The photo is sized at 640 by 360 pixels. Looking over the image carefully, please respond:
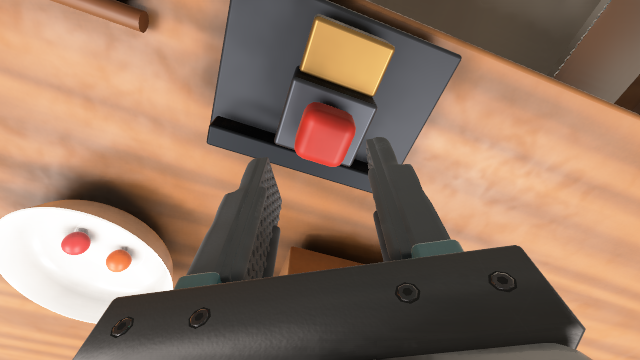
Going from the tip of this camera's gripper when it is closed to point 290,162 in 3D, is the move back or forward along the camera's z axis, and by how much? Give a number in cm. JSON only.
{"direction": "forward", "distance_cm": 8.8}

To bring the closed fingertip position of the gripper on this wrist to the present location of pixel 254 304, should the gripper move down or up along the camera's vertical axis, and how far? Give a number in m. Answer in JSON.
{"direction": "down", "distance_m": 0.030}

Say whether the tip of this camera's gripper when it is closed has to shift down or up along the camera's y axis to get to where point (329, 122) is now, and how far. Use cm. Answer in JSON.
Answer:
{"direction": "up", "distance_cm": 3.0}

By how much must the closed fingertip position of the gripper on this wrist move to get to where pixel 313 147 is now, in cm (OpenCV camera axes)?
(-0.5, -1.6, 2.9)

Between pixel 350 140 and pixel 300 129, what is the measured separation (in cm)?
3.1

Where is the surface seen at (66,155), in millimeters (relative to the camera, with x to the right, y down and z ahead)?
(-254, -25, 299)

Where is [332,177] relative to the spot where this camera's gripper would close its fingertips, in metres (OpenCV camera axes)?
(0.010, 0.002, 0.095)

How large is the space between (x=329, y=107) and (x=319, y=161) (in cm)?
3.4

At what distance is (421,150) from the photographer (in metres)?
0.295

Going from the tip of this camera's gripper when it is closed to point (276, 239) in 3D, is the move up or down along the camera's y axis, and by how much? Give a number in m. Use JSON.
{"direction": "down", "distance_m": 0.030}

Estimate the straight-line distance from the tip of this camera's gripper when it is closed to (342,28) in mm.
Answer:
95

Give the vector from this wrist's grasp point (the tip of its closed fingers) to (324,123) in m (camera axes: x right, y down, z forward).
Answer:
(0.002, -0.029, 0.022)

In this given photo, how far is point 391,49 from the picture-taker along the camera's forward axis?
0.189 metres

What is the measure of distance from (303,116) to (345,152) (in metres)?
0.034

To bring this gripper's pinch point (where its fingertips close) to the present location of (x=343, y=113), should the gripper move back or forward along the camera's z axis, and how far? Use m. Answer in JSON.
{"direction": "forward", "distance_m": 0.033}

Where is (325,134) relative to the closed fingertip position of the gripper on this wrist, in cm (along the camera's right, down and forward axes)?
(0.3, -2.3, 2.5)

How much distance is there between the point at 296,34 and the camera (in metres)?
0.212

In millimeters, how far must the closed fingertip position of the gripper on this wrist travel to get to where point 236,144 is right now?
106

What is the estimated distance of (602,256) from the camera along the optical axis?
372 millimetres

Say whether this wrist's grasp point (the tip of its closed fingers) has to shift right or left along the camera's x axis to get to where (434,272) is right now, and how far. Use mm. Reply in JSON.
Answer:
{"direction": "right", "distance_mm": 23}
